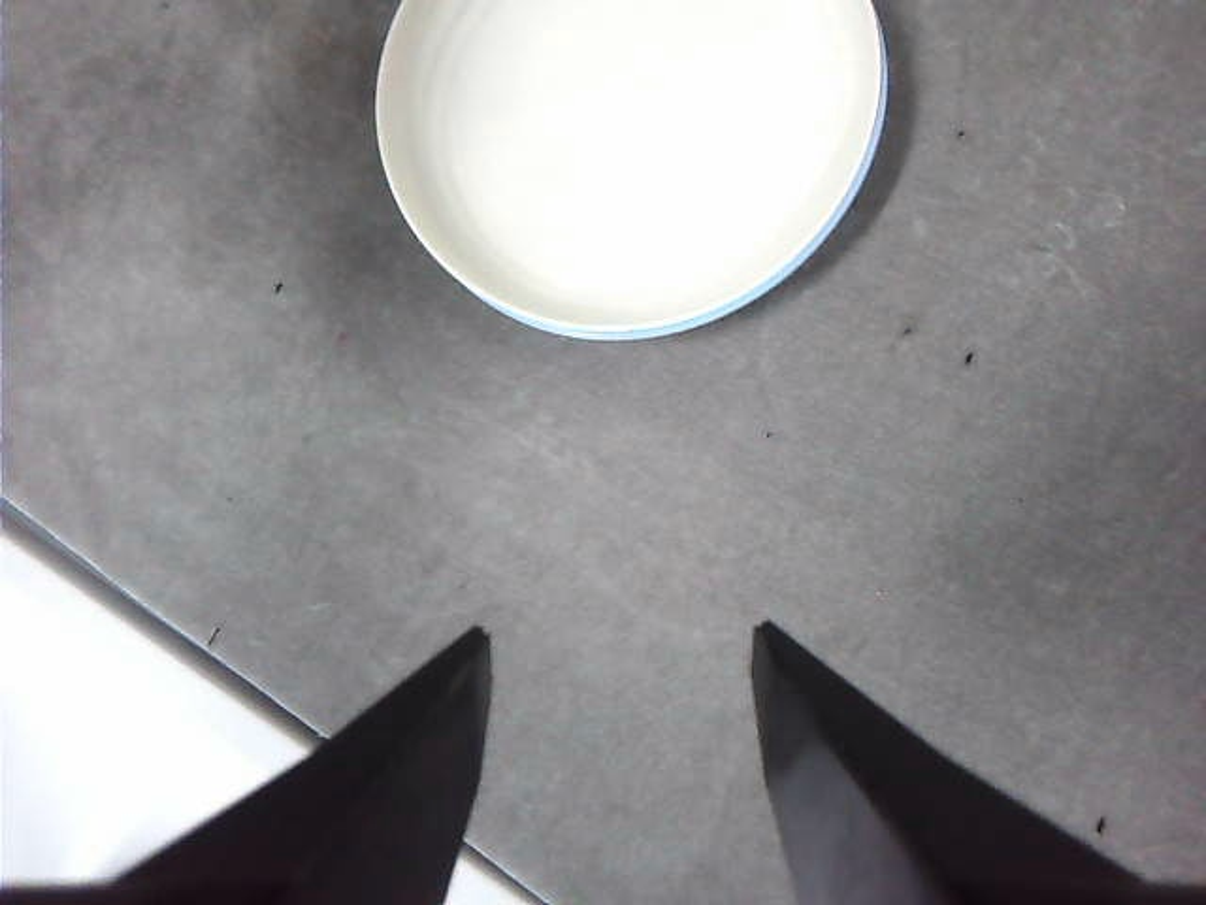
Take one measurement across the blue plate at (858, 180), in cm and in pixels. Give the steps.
Actual span ≈ 19.8 cm
Edge pixels: (385, 170), (869, 170)
Span in the image = 869 - 385 = 484 px
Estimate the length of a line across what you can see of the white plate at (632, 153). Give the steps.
Actual span ≈ 19.7 cm
Edge pixels: (385, 170), (867, 170)
Span in the image = 867 - 385 = 482 px
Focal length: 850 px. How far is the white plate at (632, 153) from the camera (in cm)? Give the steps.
Depth = focal length × actual span / span in the image = 850 × 19.7 / 482 = 34.7 cm
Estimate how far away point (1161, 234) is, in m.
0.309
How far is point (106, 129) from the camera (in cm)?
43.6
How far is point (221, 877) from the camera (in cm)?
6.7
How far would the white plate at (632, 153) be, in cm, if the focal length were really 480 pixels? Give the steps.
Depth = focal length × actual span / span in the image = 480 × 19.7 / 482 = 19.6 cm
